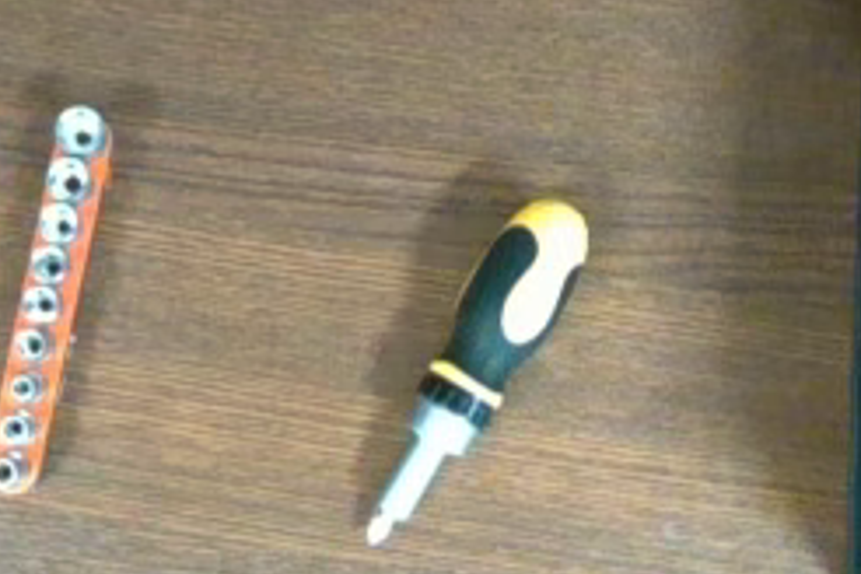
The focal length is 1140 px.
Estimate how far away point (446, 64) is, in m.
0.395
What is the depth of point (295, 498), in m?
0.357
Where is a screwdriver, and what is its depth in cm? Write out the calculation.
Pixel: (526, 271)
Endpoints: (379, 502), (573, 206)
Apparent span = √((573 - 379)² + (502 - 206)²) = 354 px
Physical span ≈ 10.9 cm
Distance = focal length × physical span / apparent span = 1140 × 10.9 / 354 = 35.1 cm
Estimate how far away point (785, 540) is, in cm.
36.3
